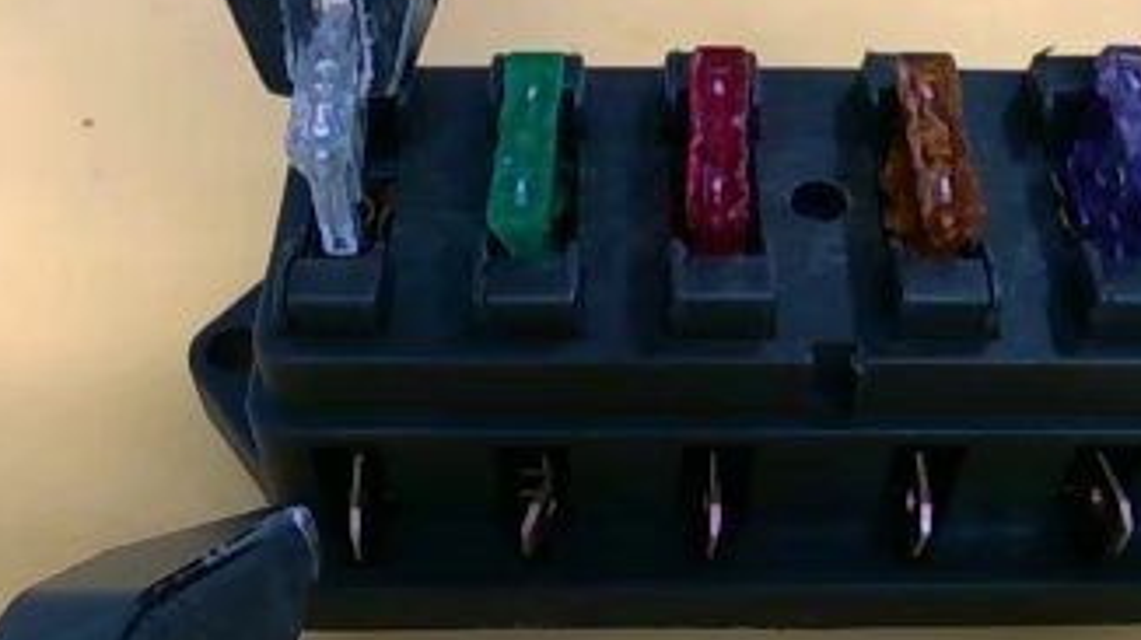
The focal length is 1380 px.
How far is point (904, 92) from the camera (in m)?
0.12
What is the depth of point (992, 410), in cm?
11.3
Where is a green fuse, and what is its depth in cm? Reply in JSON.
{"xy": [526, 176], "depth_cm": 11.2}
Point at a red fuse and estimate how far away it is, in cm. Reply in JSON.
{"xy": [719, 71], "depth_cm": 11.7}
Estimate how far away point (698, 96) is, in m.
0.12
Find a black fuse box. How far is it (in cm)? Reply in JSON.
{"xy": [831, 428], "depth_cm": 11.2}
